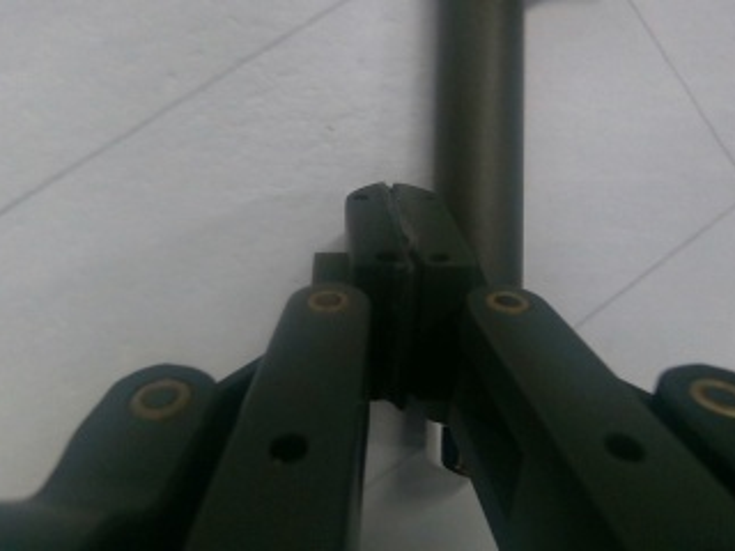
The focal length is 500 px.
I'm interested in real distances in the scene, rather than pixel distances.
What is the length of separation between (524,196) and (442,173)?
0.070 ft

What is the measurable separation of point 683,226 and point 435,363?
0.080 meters

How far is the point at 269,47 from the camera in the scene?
0.363 ft

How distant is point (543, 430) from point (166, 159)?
92mm

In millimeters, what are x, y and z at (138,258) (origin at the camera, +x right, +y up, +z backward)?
(-49, 4, -105)

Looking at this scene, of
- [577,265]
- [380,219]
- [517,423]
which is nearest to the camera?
[517,423]

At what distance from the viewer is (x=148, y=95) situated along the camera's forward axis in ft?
0.350

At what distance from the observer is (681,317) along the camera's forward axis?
0.405 ft

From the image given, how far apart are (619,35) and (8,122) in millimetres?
142

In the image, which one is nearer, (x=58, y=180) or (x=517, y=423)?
(x=517, y=423)

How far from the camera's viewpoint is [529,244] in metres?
0.118

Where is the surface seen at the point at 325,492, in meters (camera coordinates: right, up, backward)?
(-0.004, -0.021, -0.048)

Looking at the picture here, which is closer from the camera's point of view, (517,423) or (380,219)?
(517,423)

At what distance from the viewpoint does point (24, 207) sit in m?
0.102

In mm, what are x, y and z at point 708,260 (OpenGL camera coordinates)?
(84, 4, -125)

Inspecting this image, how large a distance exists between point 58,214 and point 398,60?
0.270 feet

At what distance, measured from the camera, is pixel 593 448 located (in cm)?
5.3

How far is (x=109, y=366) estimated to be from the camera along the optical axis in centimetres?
10.4

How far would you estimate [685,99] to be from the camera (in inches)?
4.91

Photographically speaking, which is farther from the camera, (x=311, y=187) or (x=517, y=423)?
(x=311, y=187)

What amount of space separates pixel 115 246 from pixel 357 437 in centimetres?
7.6

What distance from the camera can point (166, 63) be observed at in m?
0.107

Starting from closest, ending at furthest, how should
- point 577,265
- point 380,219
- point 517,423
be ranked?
point 517,423 < point 380,219 < point 577,265
